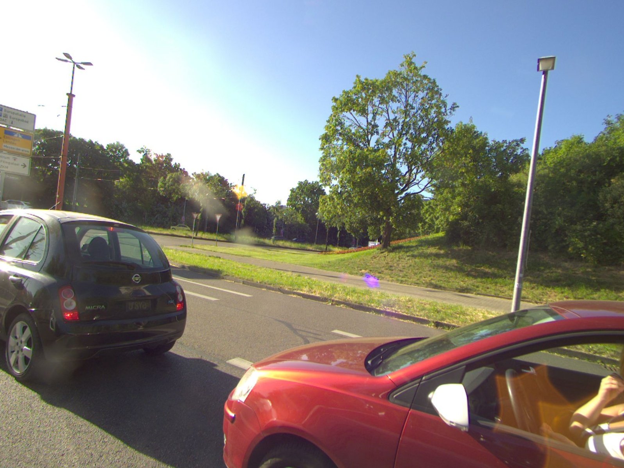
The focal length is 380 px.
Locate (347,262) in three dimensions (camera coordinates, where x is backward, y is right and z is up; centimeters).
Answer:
(-2439, 218, -175)

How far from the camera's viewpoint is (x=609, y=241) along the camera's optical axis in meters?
17.6

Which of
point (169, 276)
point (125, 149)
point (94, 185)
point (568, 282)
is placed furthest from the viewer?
point (125, 149)

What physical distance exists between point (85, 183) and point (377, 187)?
200 feet

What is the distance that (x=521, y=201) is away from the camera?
67.7ft

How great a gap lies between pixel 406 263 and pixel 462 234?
3490 millimetres

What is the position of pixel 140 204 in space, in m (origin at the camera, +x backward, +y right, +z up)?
(-71.73, -32.66, 5.47)

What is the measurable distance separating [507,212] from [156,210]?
215ft

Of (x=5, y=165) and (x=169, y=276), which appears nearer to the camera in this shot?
(x=169, y=276)

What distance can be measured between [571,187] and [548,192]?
2.20 metres

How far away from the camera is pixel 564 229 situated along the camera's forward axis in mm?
18665

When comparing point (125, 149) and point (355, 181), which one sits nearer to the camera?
point (355, 181)

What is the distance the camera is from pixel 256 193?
6268 cm

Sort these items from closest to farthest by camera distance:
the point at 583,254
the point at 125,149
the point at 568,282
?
the point at 568,282 → the point at 583,254 → the point at 125,149

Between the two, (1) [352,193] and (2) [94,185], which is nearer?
(1) [352,193]

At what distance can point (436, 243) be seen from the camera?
76.9 feet

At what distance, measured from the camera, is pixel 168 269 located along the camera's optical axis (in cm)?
426

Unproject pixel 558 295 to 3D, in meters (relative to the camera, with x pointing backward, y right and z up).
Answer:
(-15.22, 9.37, -2.27)

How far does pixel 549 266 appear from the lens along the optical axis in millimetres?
17845

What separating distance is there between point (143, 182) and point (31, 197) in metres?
18.2

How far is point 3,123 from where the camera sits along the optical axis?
62.7 feet

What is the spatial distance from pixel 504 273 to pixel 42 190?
67.5 m

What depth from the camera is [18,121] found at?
19.6 metres
